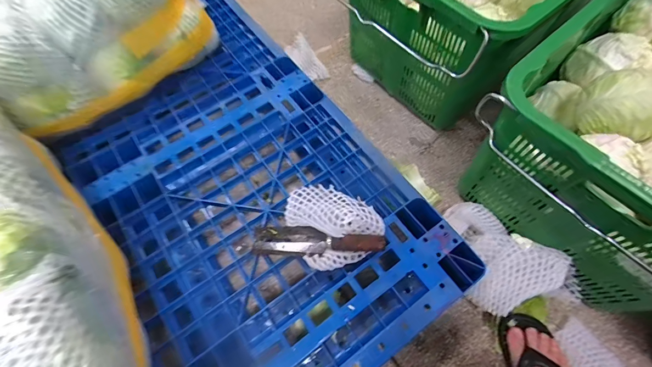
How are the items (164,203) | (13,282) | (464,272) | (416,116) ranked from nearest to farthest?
(13,282), (464,272), (164,203), (416,116)

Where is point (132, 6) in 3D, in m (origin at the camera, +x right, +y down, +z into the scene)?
(-0.381, -0.347, 0.619)

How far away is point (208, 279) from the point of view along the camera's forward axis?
1.913 feet

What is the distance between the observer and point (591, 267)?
0.571 m

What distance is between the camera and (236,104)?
763mm

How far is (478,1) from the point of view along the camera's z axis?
74.1cm

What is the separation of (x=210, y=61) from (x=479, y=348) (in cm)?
93.2

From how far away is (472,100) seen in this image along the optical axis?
0.798 m

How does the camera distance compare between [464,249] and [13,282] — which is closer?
[13,282]

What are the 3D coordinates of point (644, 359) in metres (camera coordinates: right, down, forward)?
(0.621, 0.342, 0.613)

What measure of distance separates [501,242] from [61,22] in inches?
38.04

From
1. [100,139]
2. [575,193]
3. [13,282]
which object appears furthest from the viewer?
[100,139]

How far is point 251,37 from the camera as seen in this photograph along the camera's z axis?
873mm

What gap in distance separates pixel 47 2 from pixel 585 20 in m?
1.035

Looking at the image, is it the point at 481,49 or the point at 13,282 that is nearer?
the point at 13,282

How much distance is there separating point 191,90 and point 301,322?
2.018 ft

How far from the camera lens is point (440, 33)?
643 millimetres

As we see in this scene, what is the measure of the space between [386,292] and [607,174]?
1.206 ft

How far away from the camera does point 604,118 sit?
525 millimetres

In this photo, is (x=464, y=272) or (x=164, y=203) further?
(x=164, y=203)

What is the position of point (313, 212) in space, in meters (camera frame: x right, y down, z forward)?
(-0.022, 0.052, 0.566)

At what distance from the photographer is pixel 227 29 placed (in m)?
0.897

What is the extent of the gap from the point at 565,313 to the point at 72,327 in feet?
2.785
